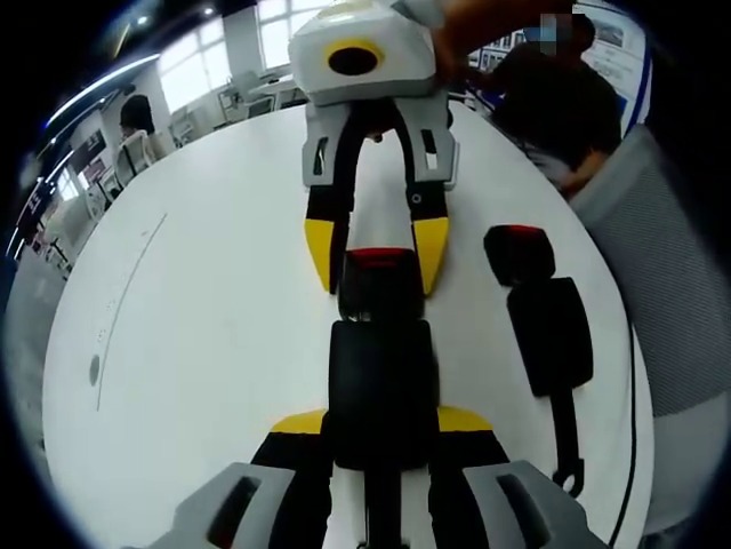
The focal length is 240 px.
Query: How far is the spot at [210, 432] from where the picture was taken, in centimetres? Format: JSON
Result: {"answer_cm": 11.1}
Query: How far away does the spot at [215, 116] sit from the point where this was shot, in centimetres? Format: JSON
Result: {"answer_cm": 267.2}
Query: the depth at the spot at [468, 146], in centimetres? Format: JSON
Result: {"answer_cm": 29.0}
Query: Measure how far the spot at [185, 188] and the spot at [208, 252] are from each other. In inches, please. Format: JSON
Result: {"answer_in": 8.9}
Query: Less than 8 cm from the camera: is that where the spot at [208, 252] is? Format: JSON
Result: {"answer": false}
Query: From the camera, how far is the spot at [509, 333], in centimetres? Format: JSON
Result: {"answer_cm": 14.3}
